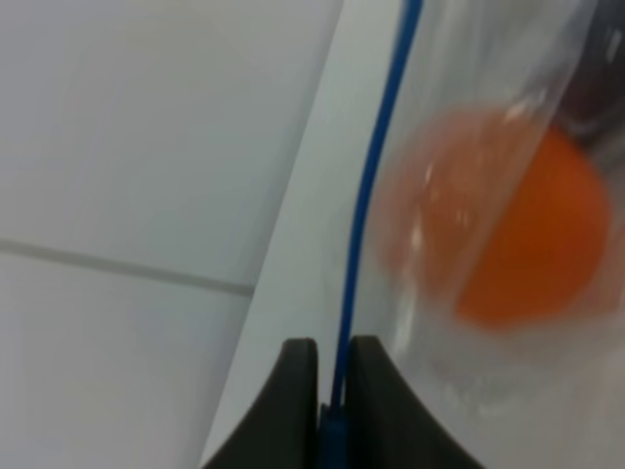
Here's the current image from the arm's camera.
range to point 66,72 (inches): 16
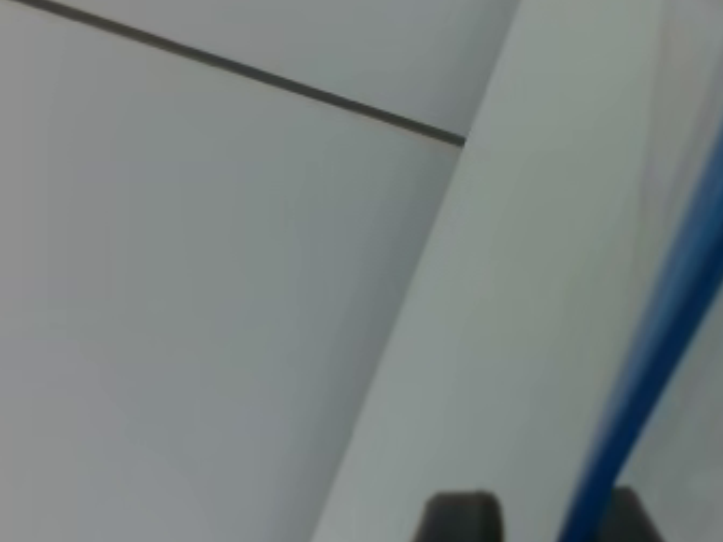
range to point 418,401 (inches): 17
